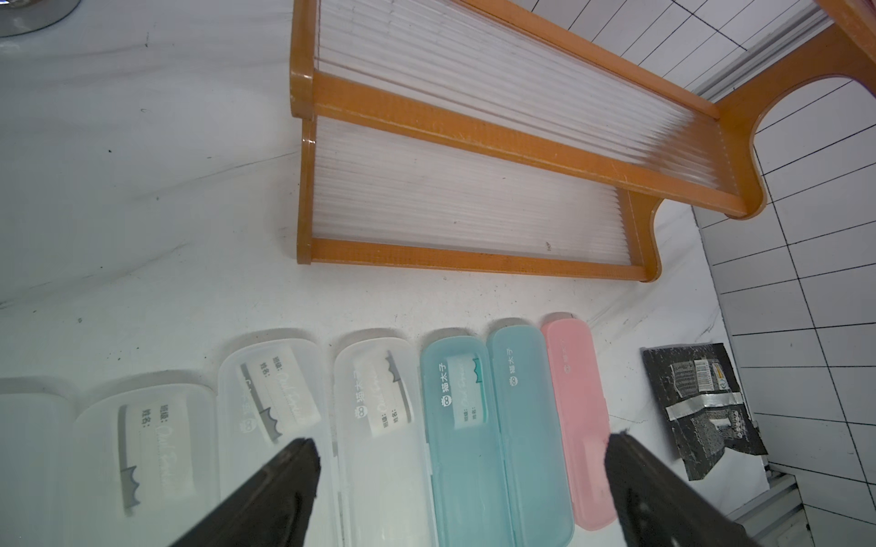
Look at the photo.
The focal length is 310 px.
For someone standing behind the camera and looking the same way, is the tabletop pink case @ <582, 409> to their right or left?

right

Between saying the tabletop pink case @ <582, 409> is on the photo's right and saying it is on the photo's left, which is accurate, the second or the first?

the first

